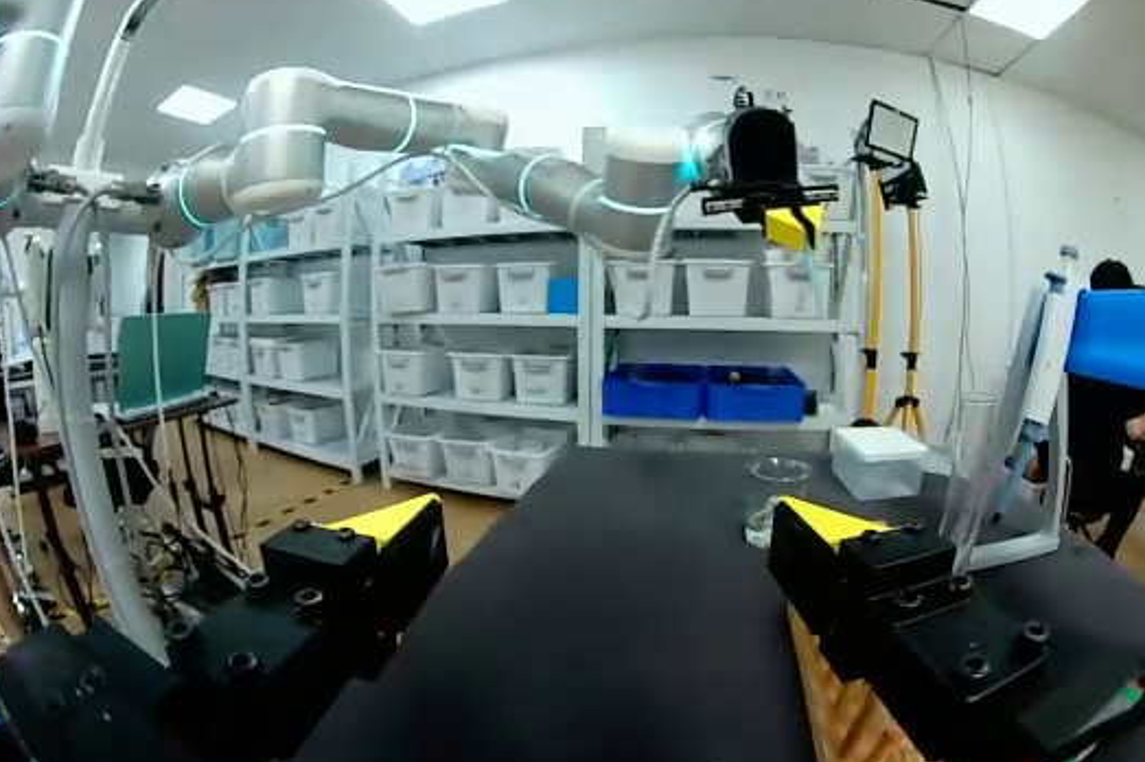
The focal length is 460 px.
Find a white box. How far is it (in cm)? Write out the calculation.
Position in the image: (716, 283)
Edge pixels: (688, 287), (747, 287)
Apparent span = 747 - 688 = 59 px
Actual span ≈ 24.6 cm
Depth = focal length · actual span / apparent span = 460 · 24.6 / 59 = 191.8 cm
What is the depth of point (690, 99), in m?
2.301
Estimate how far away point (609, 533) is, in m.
0.474
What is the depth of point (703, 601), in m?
0.342
